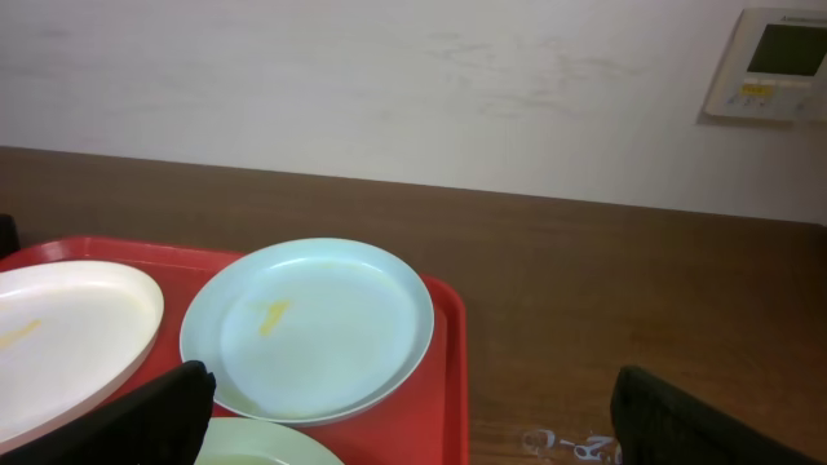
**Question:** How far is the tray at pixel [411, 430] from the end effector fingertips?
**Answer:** I estimate 19.9 centimetres.

